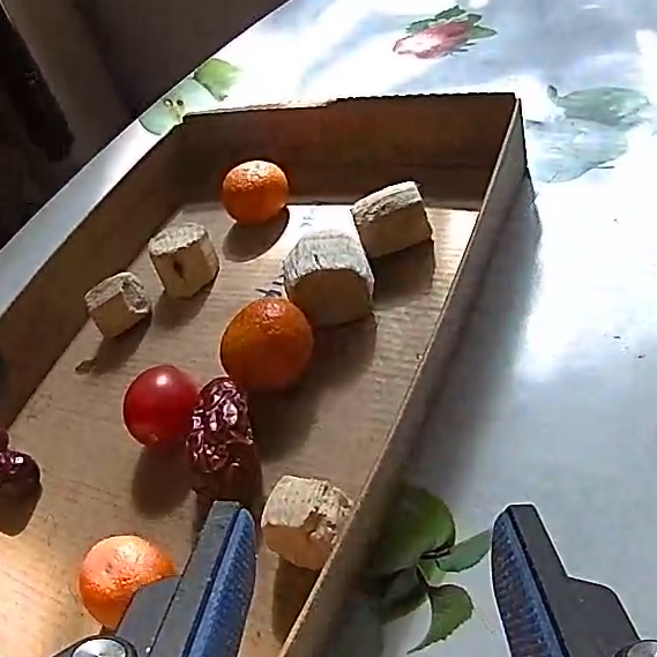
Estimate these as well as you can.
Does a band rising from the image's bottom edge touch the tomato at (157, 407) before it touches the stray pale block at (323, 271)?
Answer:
Yes
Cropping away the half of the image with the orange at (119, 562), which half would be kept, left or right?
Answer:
Right
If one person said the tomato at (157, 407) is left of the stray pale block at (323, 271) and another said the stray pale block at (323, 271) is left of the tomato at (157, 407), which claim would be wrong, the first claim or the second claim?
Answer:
The second claim
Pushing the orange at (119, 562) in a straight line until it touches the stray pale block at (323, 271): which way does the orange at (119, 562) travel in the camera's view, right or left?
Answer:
Right
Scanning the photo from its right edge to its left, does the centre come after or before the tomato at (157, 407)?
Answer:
Before
